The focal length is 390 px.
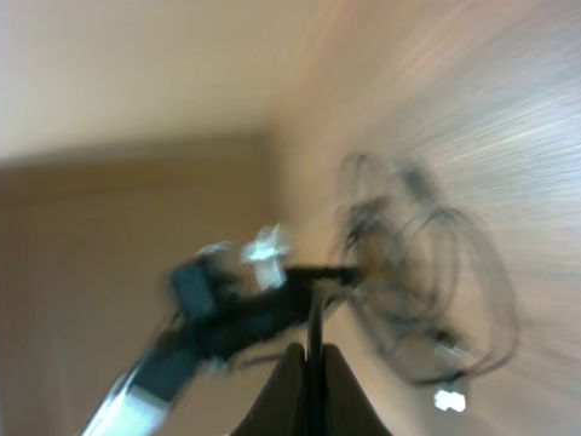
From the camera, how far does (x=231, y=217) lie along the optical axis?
1043mm

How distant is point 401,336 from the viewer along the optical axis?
0.425 m

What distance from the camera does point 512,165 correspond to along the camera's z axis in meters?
0.236

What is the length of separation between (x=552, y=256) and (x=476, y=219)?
0.218 feet

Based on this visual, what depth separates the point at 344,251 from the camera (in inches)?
22.61

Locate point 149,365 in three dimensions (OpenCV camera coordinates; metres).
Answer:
(-0.149, 0.156, 0.425)

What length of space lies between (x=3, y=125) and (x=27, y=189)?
245 millimetres

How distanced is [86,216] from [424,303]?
2.919 feet

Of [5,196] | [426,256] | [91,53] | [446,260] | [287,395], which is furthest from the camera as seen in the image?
[5,196]

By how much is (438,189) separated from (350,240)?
9.27 inches

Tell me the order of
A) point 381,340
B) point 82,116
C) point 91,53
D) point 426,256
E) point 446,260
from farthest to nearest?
point 82,116 → point 91,53 → point 381,340 → point 426,256 → point 446,260

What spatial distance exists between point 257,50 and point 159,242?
58.6 centimetres

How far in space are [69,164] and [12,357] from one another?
0.481 meters

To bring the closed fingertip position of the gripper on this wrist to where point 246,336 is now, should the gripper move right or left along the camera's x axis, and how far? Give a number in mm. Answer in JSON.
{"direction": "left", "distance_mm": 54}

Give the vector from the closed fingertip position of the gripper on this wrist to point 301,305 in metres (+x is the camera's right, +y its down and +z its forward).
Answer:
(0.008, 0.066, 0.358)

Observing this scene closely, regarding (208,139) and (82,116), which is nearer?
(82,116)

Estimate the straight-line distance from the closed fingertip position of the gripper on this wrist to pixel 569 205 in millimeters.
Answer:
183

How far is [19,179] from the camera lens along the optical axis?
971 mm

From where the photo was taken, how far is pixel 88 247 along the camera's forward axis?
0.992 m

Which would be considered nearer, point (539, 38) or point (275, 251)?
point (539, 38)

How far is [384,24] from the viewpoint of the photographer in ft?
1.211

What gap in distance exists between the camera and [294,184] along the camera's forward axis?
2.720ft

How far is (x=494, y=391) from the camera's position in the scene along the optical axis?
28.1 centimetres

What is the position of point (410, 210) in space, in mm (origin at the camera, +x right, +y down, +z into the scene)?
(115, -8, 369)

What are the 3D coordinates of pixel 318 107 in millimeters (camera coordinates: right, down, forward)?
(45, -170, 600)

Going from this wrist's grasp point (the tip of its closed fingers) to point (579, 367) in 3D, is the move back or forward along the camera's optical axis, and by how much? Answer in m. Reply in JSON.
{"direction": "forward", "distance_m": 0.113}

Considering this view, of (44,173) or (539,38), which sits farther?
(44,173)
